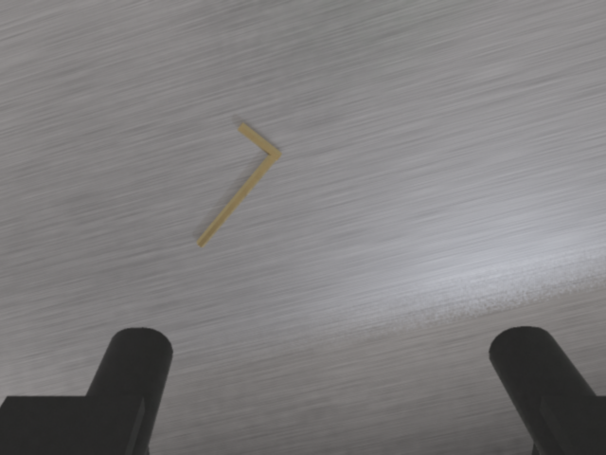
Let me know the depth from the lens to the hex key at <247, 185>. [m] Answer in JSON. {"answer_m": 0.423}
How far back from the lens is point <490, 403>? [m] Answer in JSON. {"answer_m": 0.500}
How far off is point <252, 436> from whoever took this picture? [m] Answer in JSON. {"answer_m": 0.510}
